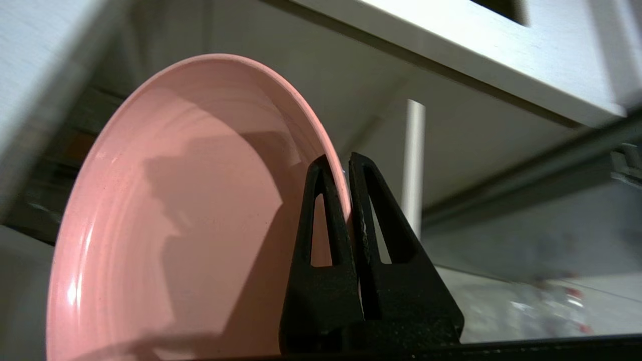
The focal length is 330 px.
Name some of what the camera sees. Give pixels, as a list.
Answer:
- pink plate (166, 225)

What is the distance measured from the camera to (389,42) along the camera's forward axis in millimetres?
436
